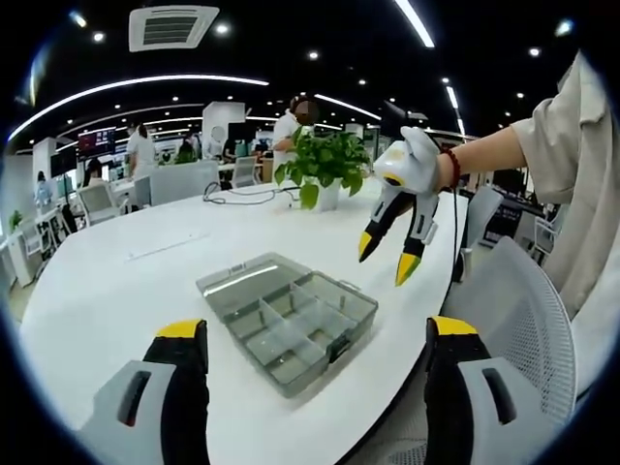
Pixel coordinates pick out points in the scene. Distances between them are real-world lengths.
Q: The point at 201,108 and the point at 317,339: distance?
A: roughly 254.1 in
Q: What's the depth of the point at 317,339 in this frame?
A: roughly 9.3 in
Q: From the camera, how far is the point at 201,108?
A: roughly 174.6 in
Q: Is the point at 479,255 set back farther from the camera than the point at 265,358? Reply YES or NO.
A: YES
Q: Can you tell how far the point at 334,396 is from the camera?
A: roughly 6.3 in
